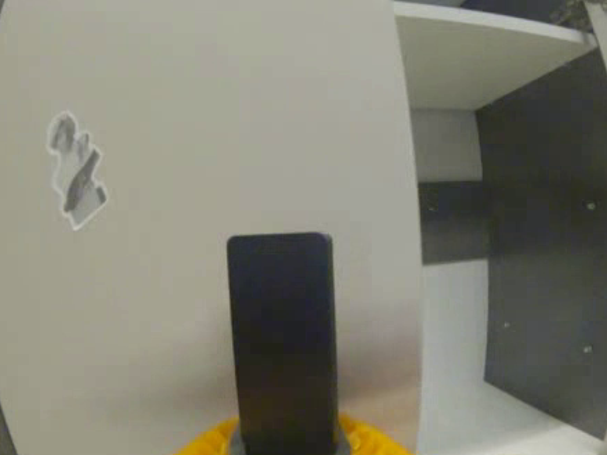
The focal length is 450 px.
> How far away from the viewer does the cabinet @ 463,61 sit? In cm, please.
40 cm.
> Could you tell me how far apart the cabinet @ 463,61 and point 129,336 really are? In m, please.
0.41 m.
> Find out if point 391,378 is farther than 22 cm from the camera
No.
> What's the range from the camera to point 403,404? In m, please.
0.18 m.
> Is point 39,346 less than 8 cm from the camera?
No.
